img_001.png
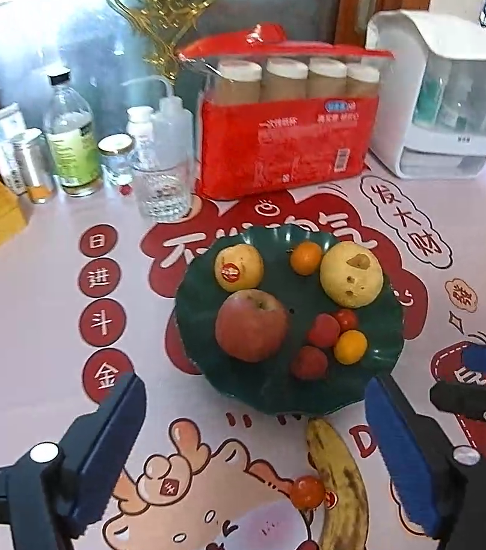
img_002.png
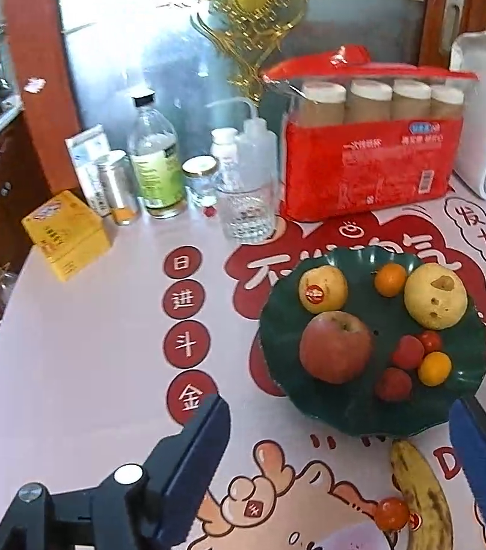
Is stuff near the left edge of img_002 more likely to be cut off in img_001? yes
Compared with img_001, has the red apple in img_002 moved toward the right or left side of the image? right
